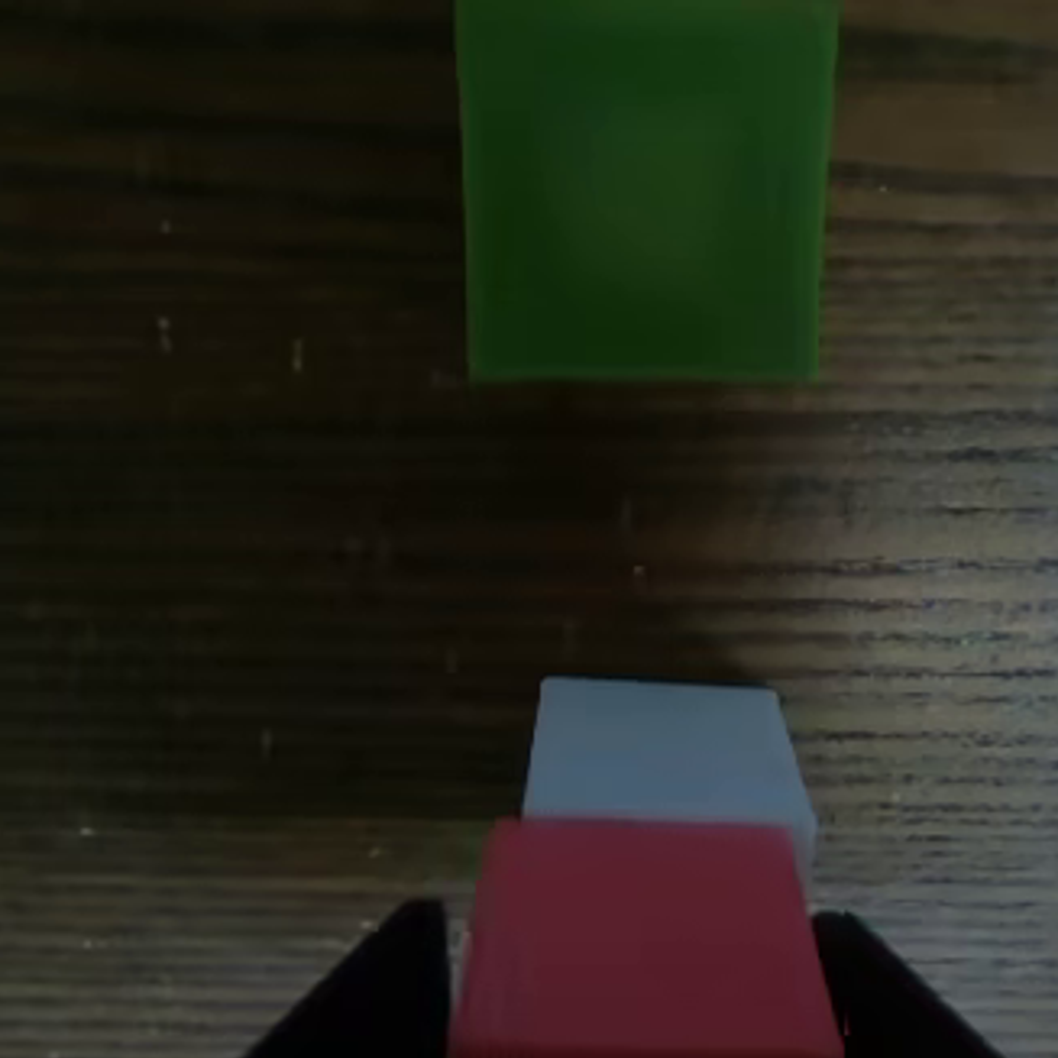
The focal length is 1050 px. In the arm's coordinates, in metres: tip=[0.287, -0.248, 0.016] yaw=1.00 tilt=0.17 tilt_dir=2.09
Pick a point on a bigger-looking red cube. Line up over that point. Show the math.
Bigger-looking red cube: at (648, 1053)
Going straight down, the gripper lands at: (613, 825)
Offset right in the picture ≈ 0.002 m
Offset up in the picture ≈ 0.014 m (as if seen from straight overhead; perspective puts the point's pixel below the landing spot)
Picture right, in the arm's axes = (cos(yaw), sin(yaw)) = (cos(1.00), sin(1.00)) = (0.540, 0.841)
Picture up, in the arm's axes = (-sin(yaw), cos(yaw)) = (-0.841, 0.540)
Move = offset right · picture right + offset up · picture up = 0.002 · (0.540, 0.841) + 0.014 · (-0.841, 0.540) = (-0.011, 0.009) m
Target = tip + move = (0.287, -0.248) + (-0.011, 0.009) = (0.276, -0.239) m
Length of the move = √((-0.011)² + 0.009²) = 0.014 m
Lined up before moving (within 0.02 m)? 0.014 < 0.02, so yes
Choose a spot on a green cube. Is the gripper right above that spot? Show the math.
Green cube: at (648, 101)
Going straight down, the gripper lands at: (613, 825)
Offset right in the picture ≈ 0.002 m
Offset up in the picture ≈ 0.073 m
Picture right, in the arm's axes = (cos(yaw), sin(yaw)) = (cos(1.00), sin(1.00)) = (0.540, 0.841)
Picture up, in the arm's axes = (-sin(yaw), cos(yaw)) = (-0.841, 0.540)
Move = offset right · picture right + offset up · picture up = 0.002 · (0.540, 0.841) + 0.073 · (-0.841, 0.540) = (-0.060, 0.041) m
Target = tip + move = (0.287, -0.248) + (-0.060, 0.041) = (0.227, -0.207) m
Length of the move = √((-0.060)² + 0.041²) = 0.073 m
Lined up (within 0.02 m)? 0.073 ≥ 0.02, so no
